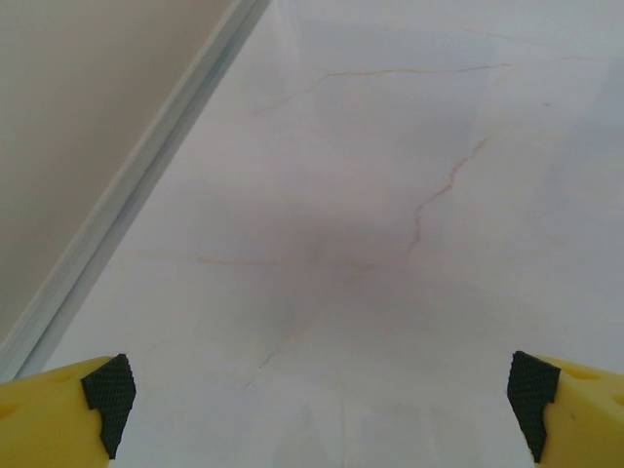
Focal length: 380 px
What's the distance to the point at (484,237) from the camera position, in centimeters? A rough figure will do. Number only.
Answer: 21
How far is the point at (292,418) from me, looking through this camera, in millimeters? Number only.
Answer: 190
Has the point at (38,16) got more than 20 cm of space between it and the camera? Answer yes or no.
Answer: yes
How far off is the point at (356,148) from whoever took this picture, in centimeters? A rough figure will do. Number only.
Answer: 26
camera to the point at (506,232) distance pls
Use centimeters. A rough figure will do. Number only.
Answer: 21
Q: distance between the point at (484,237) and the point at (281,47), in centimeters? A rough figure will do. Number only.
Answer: 23
